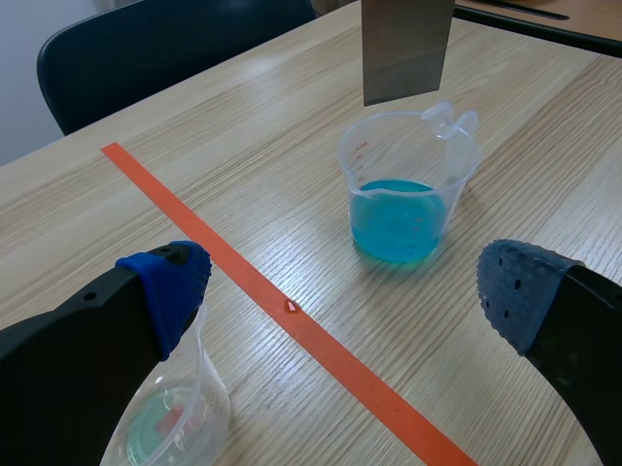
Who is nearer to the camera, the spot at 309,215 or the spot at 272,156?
The spot at 309,215.
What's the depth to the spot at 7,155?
Approximately 1.017 metres.
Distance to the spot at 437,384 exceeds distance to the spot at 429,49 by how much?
Approximately 0.064 metres.
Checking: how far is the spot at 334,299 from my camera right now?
Approximately 0.287 metres.
